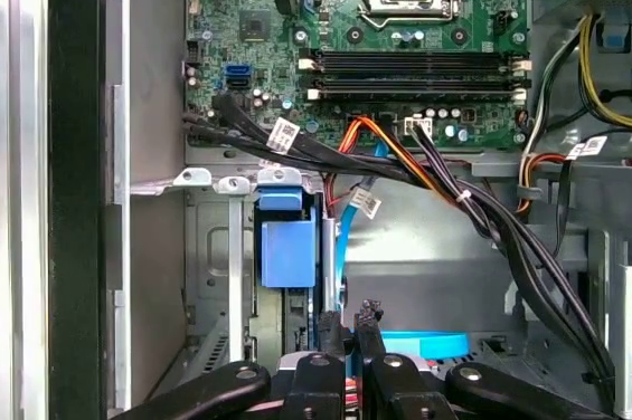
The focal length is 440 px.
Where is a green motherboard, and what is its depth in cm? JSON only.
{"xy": [386, 17], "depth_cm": 31.6}
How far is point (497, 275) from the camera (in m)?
0.336
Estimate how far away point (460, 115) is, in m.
0.311
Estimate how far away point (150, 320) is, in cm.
24.4
